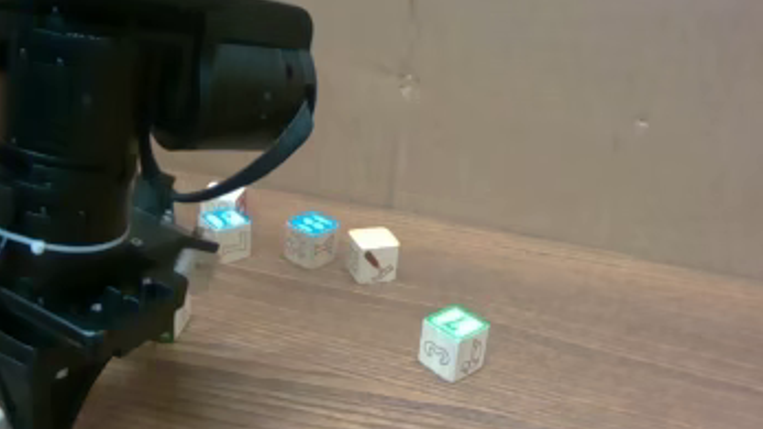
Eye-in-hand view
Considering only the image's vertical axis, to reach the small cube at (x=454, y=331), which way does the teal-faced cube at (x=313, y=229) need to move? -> down
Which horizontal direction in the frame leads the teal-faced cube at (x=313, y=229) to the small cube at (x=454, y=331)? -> right
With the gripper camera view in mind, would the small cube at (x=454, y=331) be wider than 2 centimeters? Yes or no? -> yes
